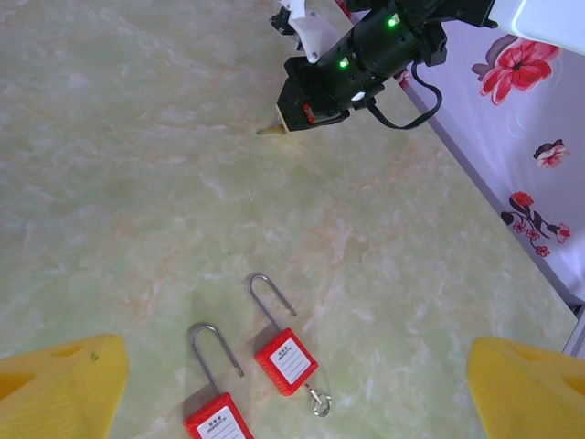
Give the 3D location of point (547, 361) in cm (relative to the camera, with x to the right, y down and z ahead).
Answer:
(5.2, 2.9, 7.3)

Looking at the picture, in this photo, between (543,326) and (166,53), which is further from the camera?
(543,326)

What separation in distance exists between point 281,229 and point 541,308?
1.365ft

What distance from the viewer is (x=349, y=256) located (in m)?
0.419

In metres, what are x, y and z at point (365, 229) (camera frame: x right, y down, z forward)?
(0.090, 0.012, 0.446)

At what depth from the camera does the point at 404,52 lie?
0.952ft

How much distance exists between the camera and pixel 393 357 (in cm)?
38.8

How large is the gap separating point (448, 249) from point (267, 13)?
17.26 inches

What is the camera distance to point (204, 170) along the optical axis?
0.388 m

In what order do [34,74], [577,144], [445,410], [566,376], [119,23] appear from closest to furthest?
1. [566,376]
2. [34,74]
3. [445,410]
4. [119,23]
5. [577,144]

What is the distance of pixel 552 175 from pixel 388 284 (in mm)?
332

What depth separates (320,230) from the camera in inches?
16.44

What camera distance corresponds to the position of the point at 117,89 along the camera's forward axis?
38.5cm

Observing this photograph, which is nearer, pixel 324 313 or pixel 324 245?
pixel 324 313

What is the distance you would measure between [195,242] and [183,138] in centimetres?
12.2

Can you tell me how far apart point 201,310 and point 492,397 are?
28.1 cm

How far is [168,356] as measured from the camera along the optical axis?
0.986ft

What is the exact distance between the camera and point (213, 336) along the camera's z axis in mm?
322

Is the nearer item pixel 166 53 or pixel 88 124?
pixel 88 124

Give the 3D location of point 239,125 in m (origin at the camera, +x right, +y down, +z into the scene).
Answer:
(-0.063, -0.113, 0.433)

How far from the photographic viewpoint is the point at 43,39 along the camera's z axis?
1.223 feet

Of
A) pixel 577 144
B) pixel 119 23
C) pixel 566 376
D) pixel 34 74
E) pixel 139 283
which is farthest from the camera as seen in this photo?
pixel 577 144

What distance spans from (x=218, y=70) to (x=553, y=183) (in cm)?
51.5
